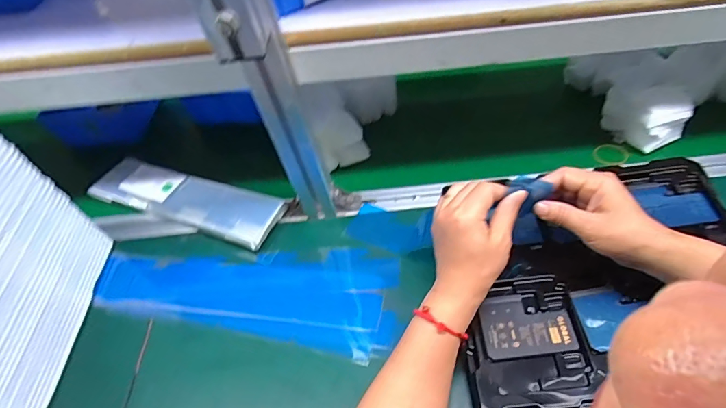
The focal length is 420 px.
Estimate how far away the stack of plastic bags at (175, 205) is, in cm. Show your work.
Endpoints: (107, 173), (274, 227)
Actual span ≈ 24.5 cm
Span in the image = √((274 - 107)² + (227 - 173)²) = 176 px
Depth = focal length · actual span / span in the image = 420 · 24.5 / 176 = 58.5 cm
